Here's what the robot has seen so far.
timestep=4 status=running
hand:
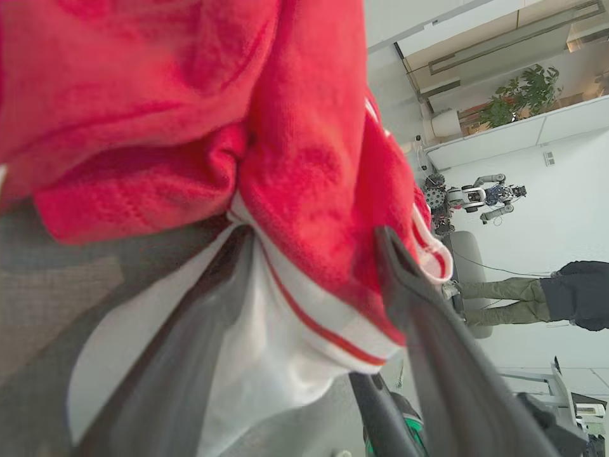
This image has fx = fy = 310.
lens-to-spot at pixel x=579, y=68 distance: 11.7 feet
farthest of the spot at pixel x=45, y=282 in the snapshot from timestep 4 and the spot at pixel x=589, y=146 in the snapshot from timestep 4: the spot at pixel x=589, y=146 in the snapshot from timestep 4
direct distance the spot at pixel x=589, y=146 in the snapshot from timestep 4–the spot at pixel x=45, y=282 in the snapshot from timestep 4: 15.1 feet
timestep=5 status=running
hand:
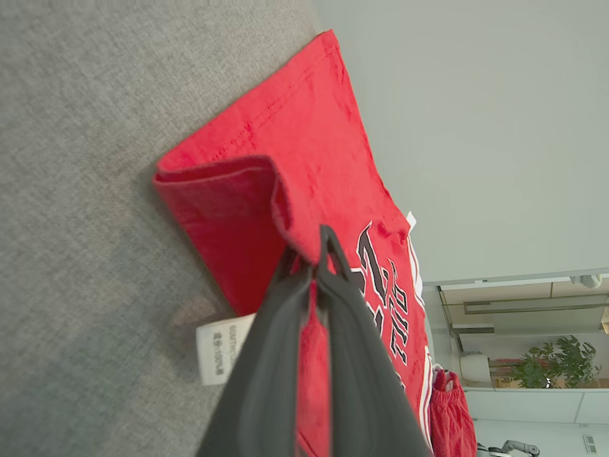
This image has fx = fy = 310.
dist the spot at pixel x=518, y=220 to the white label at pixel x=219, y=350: 2.8 feet
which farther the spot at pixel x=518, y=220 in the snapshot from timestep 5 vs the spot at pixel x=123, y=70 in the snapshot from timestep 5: the spot at pixel x=518, y=220 in the snapshot from timestep 5
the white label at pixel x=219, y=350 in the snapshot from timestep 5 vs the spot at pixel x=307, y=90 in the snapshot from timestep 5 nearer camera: the white label at pixel x=219, y=350 in the snapshot from timestep 5
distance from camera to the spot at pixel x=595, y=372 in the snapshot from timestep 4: 10.1 feet
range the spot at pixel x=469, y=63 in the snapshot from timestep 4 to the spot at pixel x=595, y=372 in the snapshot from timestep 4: 12.1 feet
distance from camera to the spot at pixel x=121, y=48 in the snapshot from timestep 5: 0.3 feet
